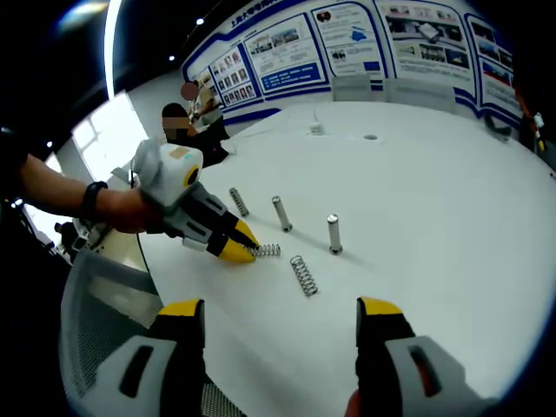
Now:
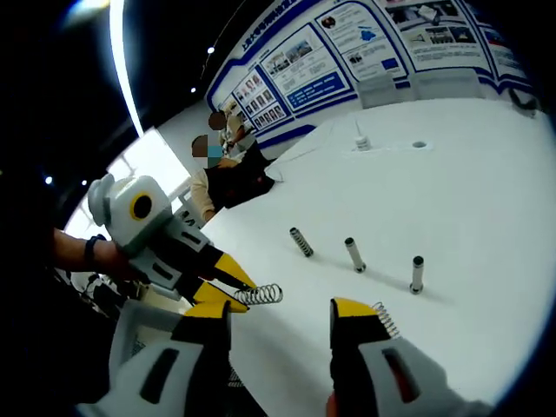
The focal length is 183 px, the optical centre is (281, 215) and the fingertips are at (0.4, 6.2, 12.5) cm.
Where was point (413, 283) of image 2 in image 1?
[332, 244]
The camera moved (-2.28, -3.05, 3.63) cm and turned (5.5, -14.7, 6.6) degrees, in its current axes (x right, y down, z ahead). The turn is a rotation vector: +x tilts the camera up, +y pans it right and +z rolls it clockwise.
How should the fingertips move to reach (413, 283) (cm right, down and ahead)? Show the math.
Match in image 1: (332, 244)
Lens distortion: too large to triangulate
Depth: about 14.5 cm
Right of the camera: about 14.0 cm
Down from the camera: about 7.2 cm
From the fingertips = (right, down, depth) - fingertips = (14.0, 7.2, 14.5) - (0.4, 6.2, 12.5) = (13.6, 1.0, 2.0) cm
Would closing now pinch that exact spot? no
